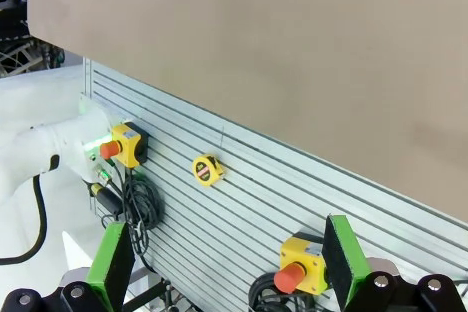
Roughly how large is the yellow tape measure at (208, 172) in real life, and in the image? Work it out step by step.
Actual span ≈ 5.5 cm
Edges: (199, 157), (214, 181)
Span in pixels = sqrt((214 - 199)^2 + (181 - 157)^2) = 28 px
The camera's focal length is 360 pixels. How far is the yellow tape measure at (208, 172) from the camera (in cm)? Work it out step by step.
Depth = focal length * actual span / span in pixels = 360 * 5.5 / 28 = 70.7 cm
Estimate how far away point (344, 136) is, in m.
0.356
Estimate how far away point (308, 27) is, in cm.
35.4
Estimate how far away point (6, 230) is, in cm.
173.0
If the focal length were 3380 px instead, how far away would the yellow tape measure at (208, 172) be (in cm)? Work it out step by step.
Depth = focal length * actual span / span in pixels = 3380 * 5.5 / 28 = 663.9 cm
